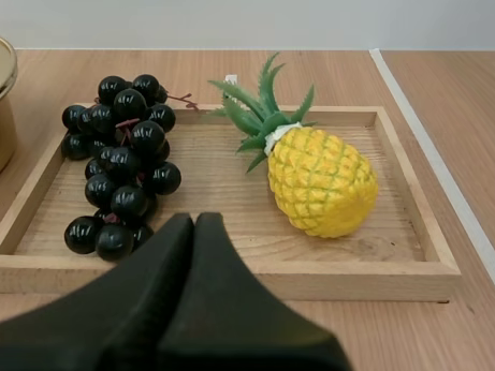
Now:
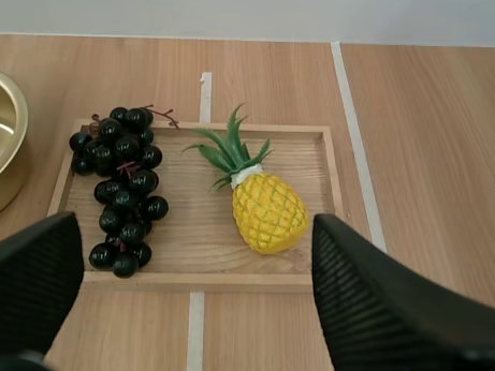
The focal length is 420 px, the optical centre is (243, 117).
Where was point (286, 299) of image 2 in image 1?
[355, 309]
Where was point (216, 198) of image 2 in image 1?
[245, 183]
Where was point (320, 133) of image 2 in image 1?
[373, 113]
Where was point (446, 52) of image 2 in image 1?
out of view
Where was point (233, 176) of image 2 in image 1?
[268, 136]
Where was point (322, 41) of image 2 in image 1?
[359, 49]
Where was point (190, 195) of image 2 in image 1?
[211, 181]
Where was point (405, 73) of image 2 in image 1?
[461, 72]
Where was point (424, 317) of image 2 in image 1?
on the gripper
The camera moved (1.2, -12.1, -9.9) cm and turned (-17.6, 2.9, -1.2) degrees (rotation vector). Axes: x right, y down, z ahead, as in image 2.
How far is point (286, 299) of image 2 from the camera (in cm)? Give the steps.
Match in image 1: (355, 309)
Lens distortion: small
Corrected for the turn = (355, 309) rotated by (17.6, -2.9, 1.2) degrees = (322, 169)
Shift in y = 169 − 299 = -130 px
Pixels from centre = 169 − 117 = 52 px
Depth = (focal length × move down − pixels from centre × move ahead) / shift = (420 × (-12.1) − 52 × (-9.9)) / (-130) = (-5082 − (-514.8)) / (-130) = -4567.2 / (-130) = 35.1 cm
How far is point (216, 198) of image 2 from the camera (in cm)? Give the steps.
Match in image 1: (245, 183)
Lens distortion: small
Corrected for the turn = (245, 183) rotated by (17.6, -2.9, 1.2) degrees = (224, 53)
Shift in y = 53 − 198 = -145 px
Pixels from centre = 53 − 117 = -64 px
Depth = (focal length × move down − pixels from centre × move ahead) / shift = (420 × (-12.1) − (-64) × (-9.9)) / (-145) = (-5082 − 633.6) / (-145) = -5715.6 / (-145) = 39.4 cm
